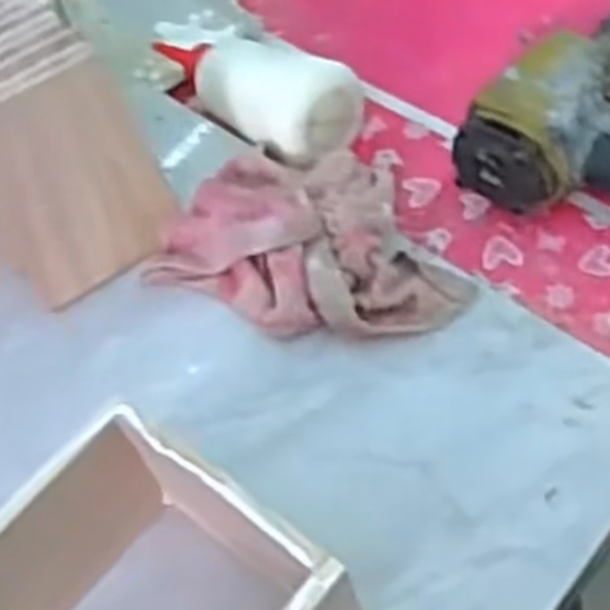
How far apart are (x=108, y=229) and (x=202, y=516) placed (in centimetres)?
16.8

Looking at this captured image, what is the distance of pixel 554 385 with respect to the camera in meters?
0.531

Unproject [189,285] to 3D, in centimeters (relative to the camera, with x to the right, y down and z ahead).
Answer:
(-6.1, -1.1, 59.3)

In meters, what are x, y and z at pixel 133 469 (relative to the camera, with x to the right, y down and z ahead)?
(-0.077, 0.075, 0.512)

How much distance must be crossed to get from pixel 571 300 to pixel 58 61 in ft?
0.966

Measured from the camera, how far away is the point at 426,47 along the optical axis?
702 mm

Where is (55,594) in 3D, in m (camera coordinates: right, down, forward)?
(-0.110, 0.128, 0.508)

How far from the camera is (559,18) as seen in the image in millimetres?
687

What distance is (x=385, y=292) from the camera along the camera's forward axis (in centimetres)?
55.8

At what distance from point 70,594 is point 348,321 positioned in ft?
0.592

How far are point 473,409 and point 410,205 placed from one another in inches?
5.57

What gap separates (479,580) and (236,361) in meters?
0.169

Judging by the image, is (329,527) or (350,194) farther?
(350,194)

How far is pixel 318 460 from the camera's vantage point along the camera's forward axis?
1.732ft

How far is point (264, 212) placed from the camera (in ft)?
1.906

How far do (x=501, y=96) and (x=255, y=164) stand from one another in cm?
14.6

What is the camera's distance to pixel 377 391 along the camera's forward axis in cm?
55.0

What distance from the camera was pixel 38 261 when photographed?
23.57 inches

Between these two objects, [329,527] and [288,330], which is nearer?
[329,527]

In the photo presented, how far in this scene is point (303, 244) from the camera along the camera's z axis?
1.908 ft
